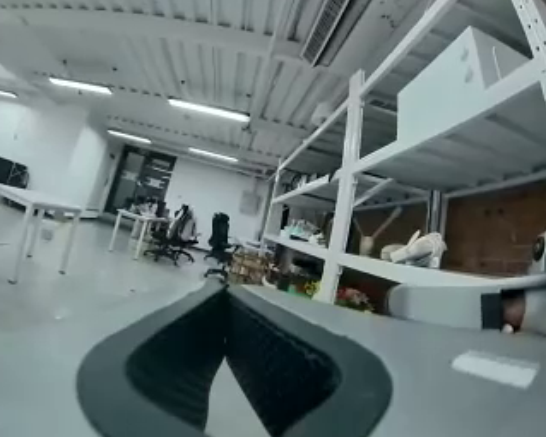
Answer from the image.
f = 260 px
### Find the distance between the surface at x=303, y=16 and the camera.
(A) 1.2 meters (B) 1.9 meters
B

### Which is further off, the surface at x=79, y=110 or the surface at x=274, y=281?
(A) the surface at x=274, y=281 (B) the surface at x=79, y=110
B

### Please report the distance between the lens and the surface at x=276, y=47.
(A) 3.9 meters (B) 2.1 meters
B

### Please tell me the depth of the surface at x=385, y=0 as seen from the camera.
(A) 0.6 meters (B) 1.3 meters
B

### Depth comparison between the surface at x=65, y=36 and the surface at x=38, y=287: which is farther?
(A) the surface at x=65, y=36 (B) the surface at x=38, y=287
A

